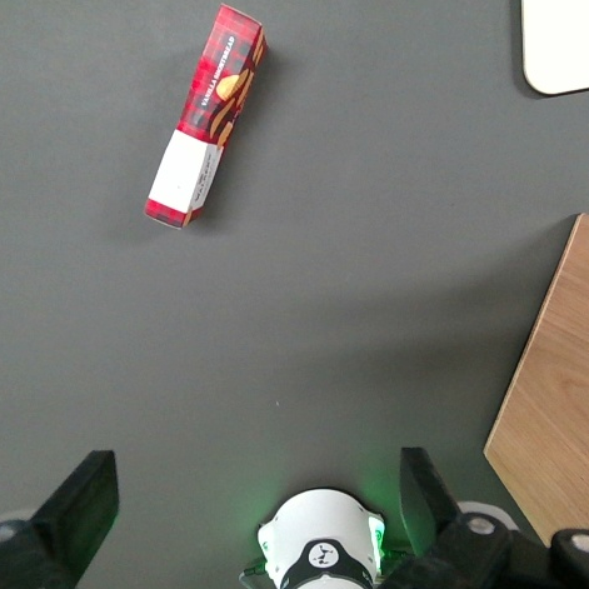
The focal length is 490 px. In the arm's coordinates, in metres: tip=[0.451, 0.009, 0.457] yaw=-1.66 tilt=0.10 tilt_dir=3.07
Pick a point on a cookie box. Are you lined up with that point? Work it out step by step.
Cookie box: at (206, 115)
Where the gripper would land: (277, 241)
Gap right in the picture ≈ -0.064 m
Gap up in the picture ≈ 0.139 m
Picture right, in the arm's axes = (cos(yaw), sin(yaw)) = (cos(-1.66), sin(-1.66)) = (-0.089, -0.996)
Picture up, in the arm's axes = (-sin(yaw), cos(yaw)) = (0.996, -0.089)
Move = gap right × picture right + gap up × picture up = -0.064 × (-0.089, -0.996) + 0.139 × (0.996, -0.089) = (0.144, 0.051) m
Target = tip + move = (0.451, 0.009) + (0.144, 0.051) = (0.595, 0.060) m
Length of the move = √(0.144² + 0.051²) = 0.153 m
Lined up (within 0.02 m)? 0.153 ≥ 0.02, so no
